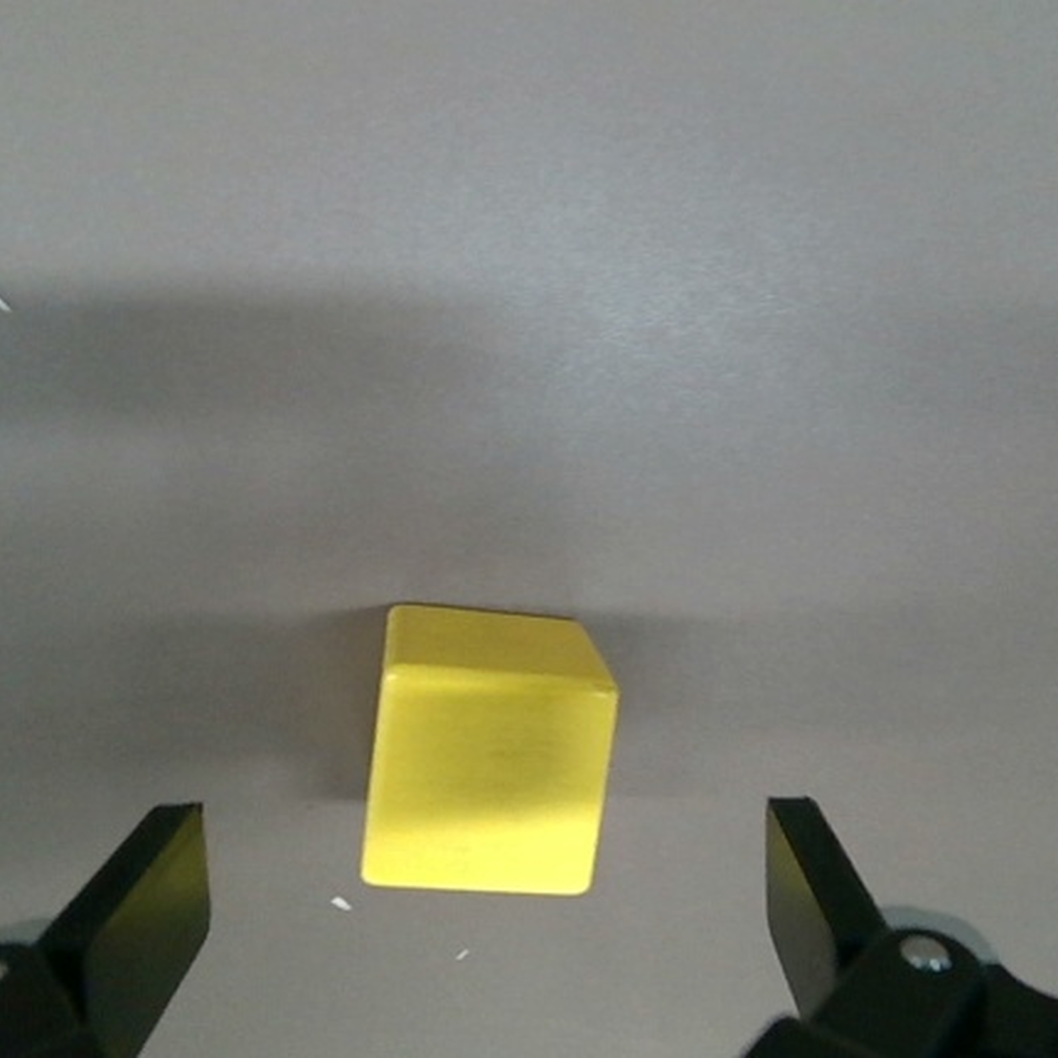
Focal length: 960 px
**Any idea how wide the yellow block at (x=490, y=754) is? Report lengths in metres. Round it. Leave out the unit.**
0.05

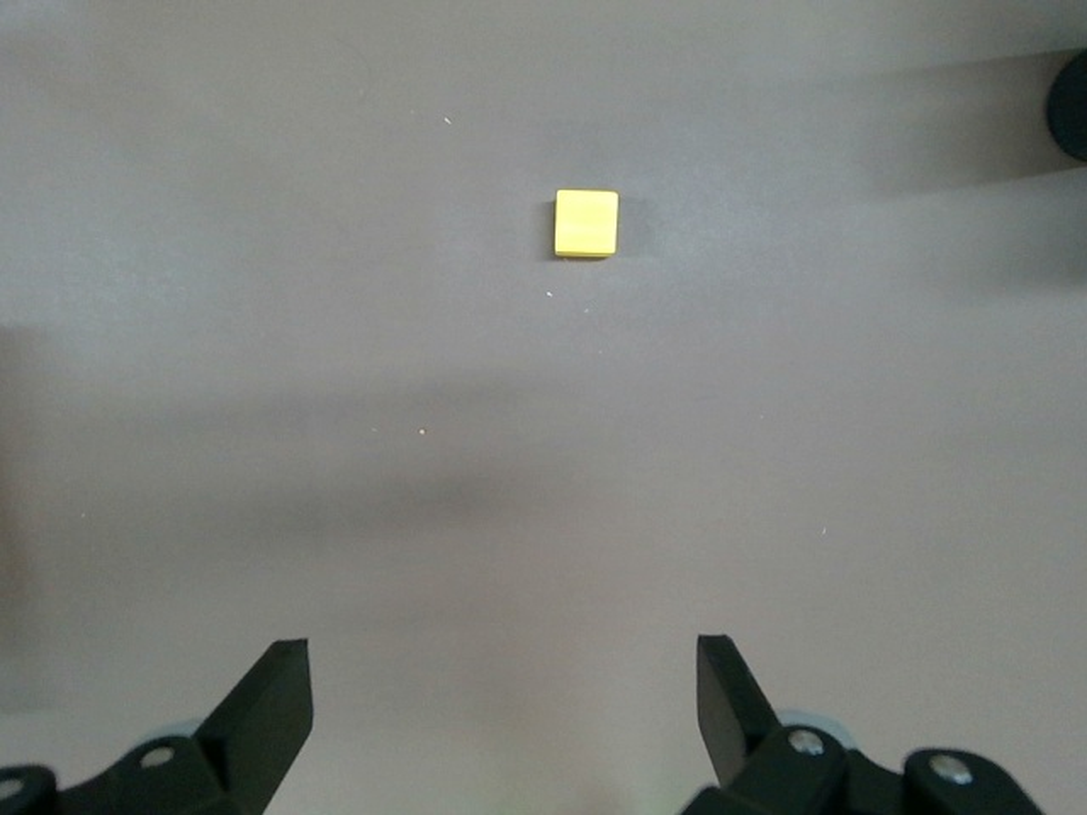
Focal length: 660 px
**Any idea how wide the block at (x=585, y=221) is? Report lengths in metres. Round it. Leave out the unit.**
0.05

